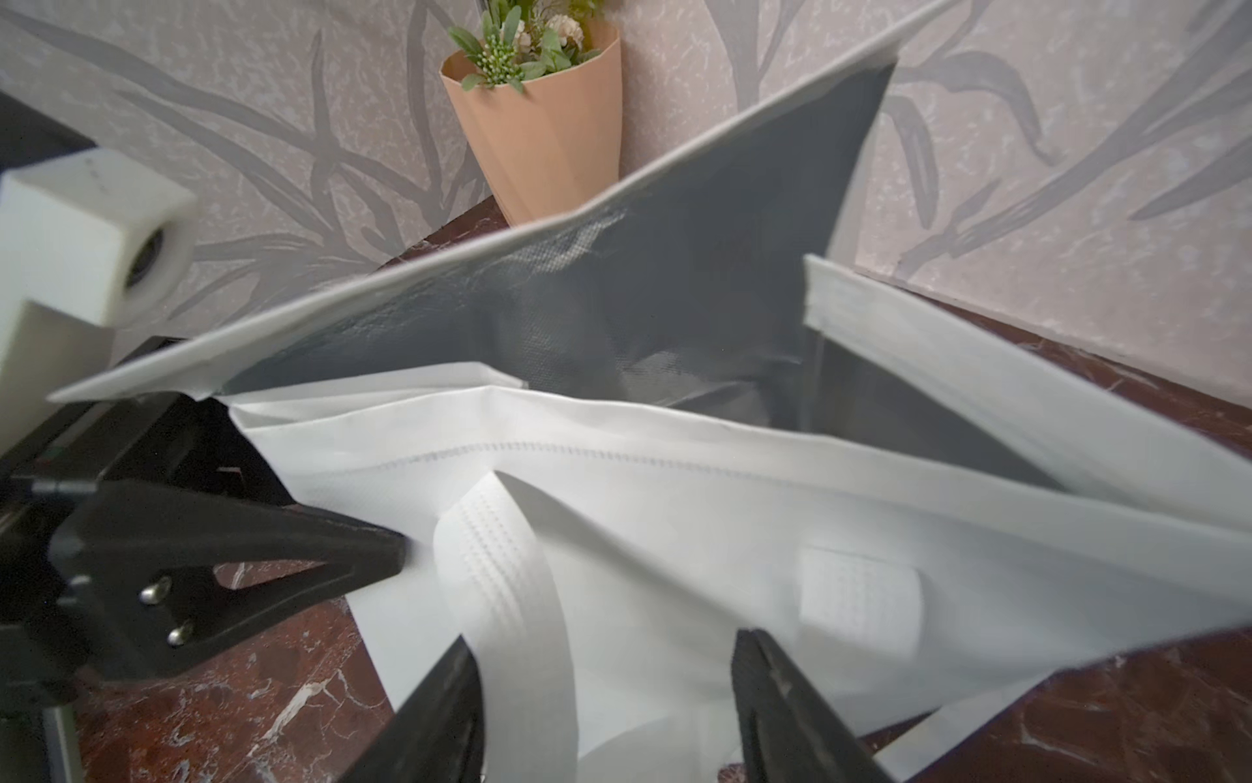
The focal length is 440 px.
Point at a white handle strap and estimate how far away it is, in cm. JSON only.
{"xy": [523, 640], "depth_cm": 8.6}
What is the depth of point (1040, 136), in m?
0.352
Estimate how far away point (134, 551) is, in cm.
11.4
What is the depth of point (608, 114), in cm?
48.6
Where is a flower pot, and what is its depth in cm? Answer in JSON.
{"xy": [545, 137], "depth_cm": 45.6}
